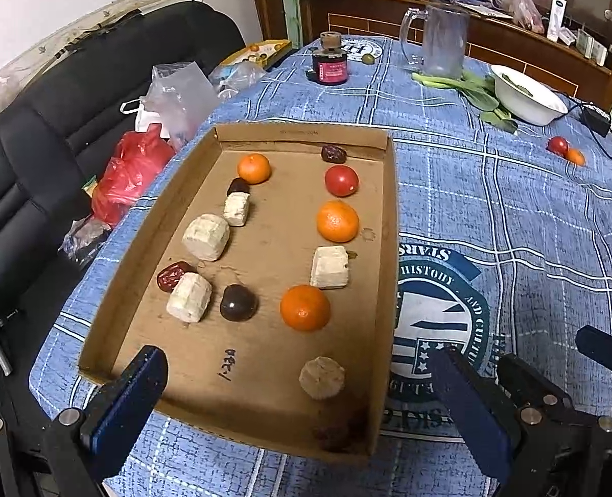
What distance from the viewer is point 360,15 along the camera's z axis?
3.032 ft

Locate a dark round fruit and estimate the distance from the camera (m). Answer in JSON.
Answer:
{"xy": [238, 302], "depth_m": 0.217}

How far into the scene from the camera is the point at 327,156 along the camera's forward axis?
0.33 meters

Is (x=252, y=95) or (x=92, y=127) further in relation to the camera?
(x=92, y=127)

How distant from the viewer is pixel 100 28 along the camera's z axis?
2.533 ft

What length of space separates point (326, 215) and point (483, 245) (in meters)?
0.15

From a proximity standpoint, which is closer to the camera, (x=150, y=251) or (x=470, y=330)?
(x=470, y=330)

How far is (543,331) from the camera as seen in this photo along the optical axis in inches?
7.91

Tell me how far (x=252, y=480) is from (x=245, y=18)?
5.643ft

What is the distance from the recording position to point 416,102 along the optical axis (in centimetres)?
42.1

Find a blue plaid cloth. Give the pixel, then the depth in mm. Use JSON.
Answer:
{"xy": [532, 228], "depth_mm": 264}

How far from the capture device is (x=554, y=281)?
22.7 cm

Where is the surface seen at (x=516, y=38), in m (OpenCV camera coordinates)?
(0.656, -0.659, 0.644)

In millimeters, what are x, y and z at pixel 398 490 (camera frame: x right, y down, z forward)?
(60, 153, 149)

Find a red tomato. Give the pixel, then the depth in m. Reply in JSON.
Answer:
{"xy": [342, 180], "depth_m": 0.285}

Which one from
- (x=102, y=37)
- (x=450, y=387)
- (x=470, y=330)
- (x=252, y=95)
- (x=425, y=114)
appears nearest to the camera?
(x=450, y=387)

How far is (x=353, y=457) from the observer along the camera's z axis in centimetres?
13.7

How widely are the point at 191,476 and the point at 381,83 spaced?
0.56 m

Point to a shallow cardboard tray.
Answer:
(383, 228)

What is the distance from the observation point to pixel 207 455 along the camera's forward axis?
0.541 ft

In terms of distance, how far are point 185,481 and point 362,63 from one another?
66.3 cm
